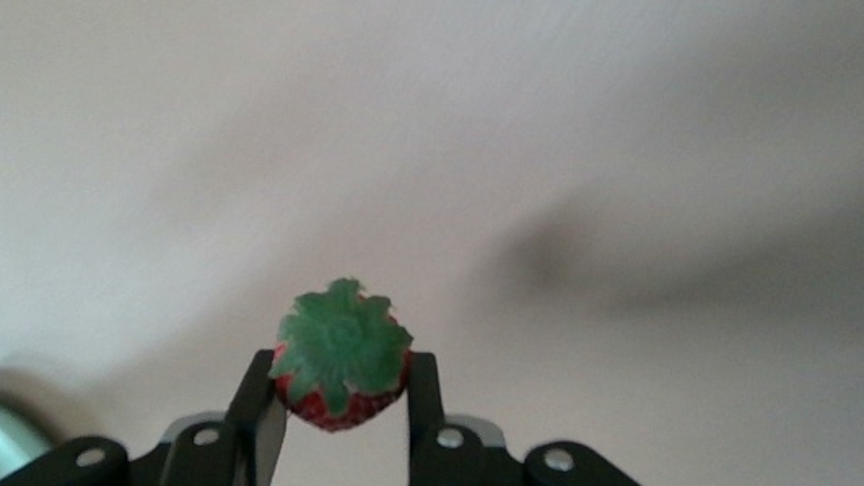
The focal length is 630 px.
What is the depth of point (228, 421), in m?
0.122
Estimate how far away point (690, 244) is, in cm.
19.8
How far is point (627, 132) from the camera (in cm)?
19.9
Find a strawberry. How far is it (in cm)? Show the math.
Position in the image: (340, 368)
Edges: (301, 295), (374, 413)
Size in the image = √((374 - 301)² + (413 - 295)²) = 139 px
Physical size ≈ 3.1 cm
Depth = focal length × physical size / size in the image = 630 × 3.1 / 139 = 14.1 cm
